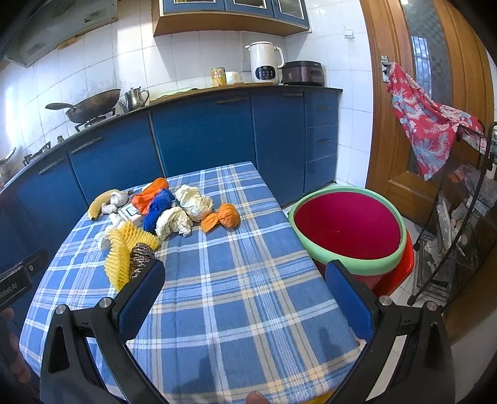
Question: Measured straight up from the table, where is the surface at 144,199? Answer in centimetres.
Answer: It's 4.9 cm up.

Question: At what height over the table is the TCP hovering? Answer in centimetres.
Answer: The drop is 9.9 cm.

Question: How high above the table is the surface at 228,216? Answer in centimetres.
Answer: Its height is 2.1 cm.

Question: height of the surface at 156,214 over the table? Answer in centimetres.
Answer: It's 4.0 cm up.

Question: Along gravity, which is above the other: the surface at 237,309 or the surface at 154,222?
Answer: It's the surface at 154,222.

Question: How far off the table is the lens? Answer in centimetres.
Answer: It's 20.0 cm up.

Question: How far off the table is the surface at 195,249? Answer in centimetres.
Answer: Its height is 0.0 cm.

